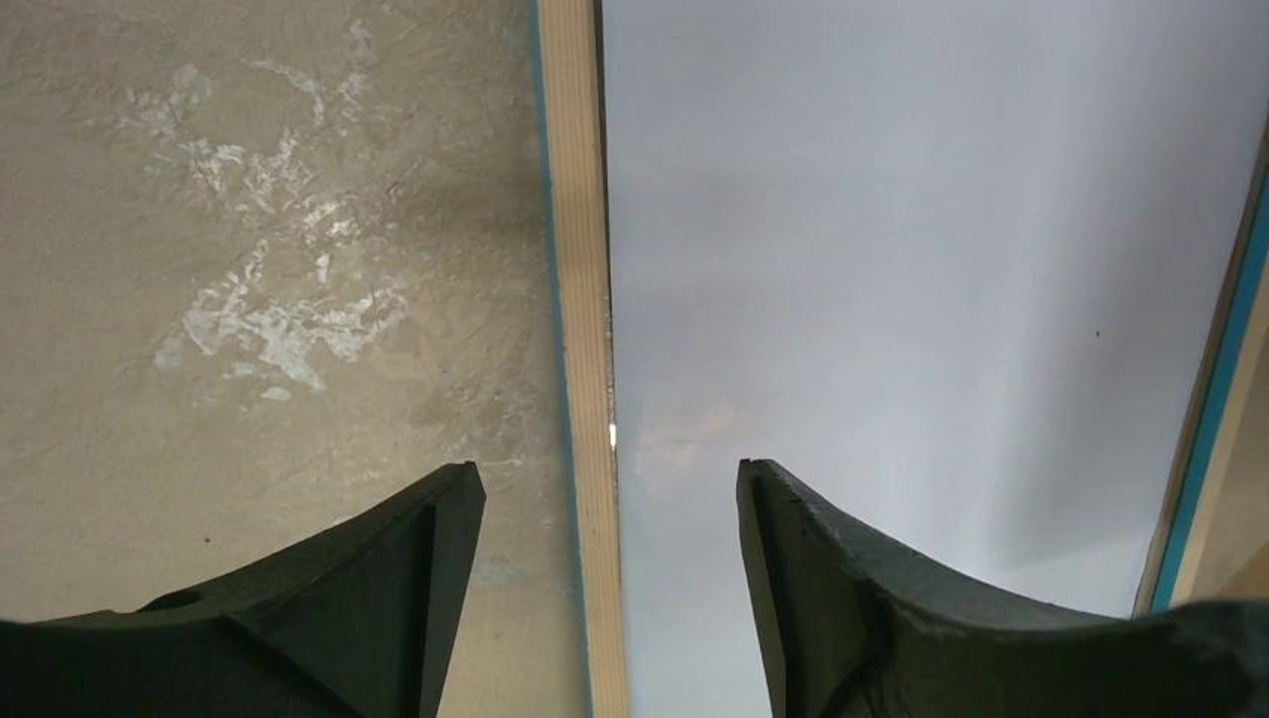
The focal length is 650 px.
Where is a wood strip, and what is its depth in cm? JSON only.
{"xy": [575, 231], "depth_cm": 21.4}
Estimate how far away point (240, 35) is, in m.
0.181
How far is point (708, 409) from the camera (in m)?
0.257
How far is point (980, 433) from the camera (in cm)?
29.9
